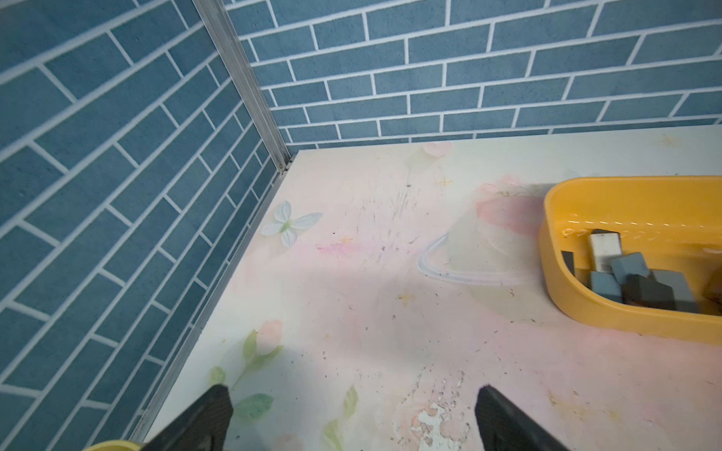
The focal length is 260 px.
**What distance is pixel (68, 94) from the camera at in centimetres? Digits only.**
27.8

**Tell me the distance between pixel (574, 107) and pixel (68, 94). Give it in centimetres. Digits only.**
69.8

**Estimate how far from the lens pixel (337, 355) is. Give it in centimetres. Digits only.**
30.9

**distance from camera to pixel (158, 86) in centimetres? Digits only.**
37.3

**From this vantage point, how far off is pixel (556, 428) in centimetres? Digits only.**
23.1

